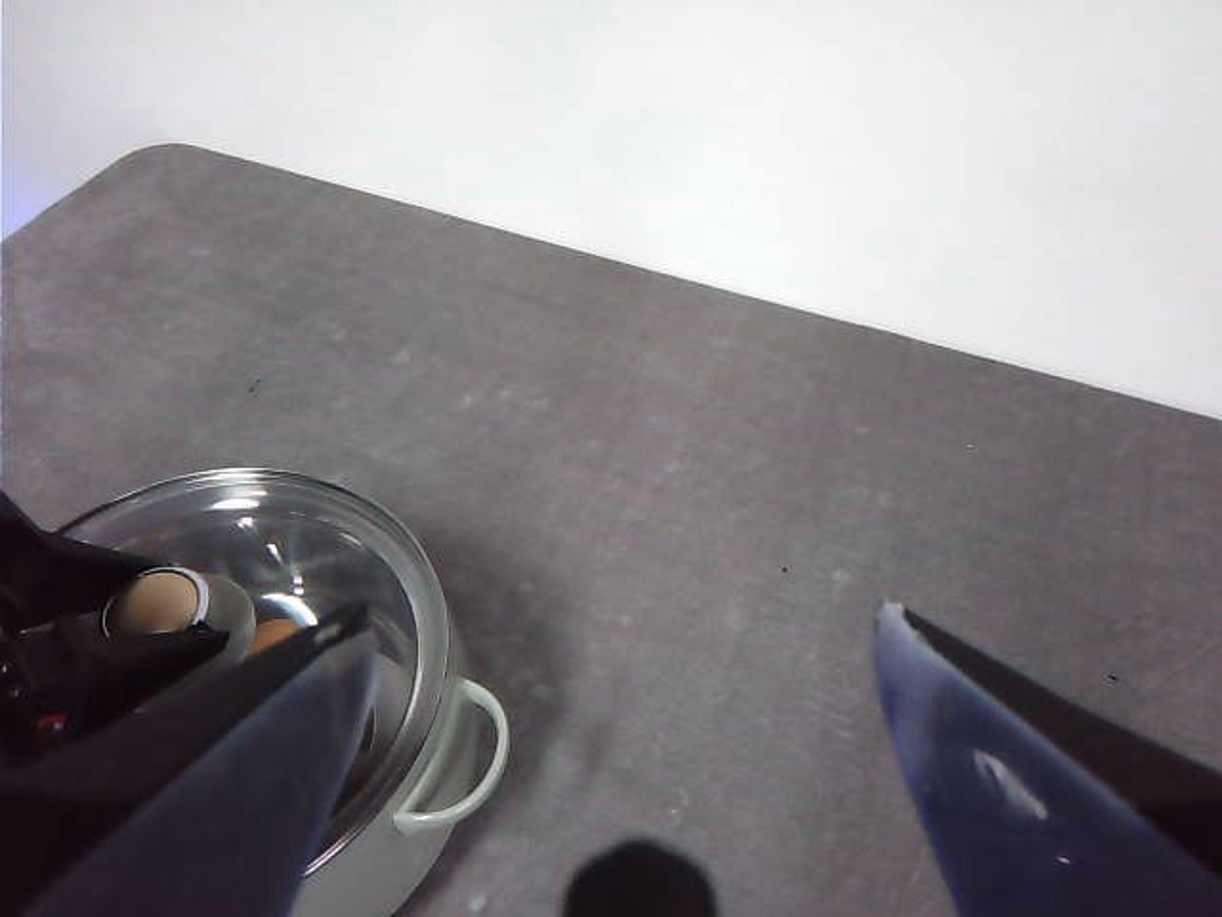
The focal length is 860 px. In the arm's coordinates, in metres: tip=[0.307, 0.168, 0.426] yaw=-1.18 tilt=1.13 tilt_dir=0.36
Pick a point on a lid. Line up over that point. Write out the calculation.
Lid: pixel (312, 549)
Going straight down, the gripper lands: below the image
Error right in the image ≈ -0.157 m
Error up in the image ≈ 0.226 m
Image right, in the arm's axes = (cos(yaw), sin(yaw)) = (cos(-1.18), sin(-1.18)) = (0.381, -0.925)
Image up, in the arm's axes = (-sin(yaw), cos(yaw)) = (0.925, 0.381)
Move = error right × image right + error up × image up = -0.157 × (0.381, -0.925) + 0.226 × (0.925, 0.381) = (0.149, 0.231) m
New position = tip + move = (0.307, 0.168) + (0.149, 0.231) = (0.456, 0.399) m
Distance to move = √(0.149² + 0.231²) = 0.275 m
Lined up already (within 0.02 m)? 0.275 ≥ 0.02, so no
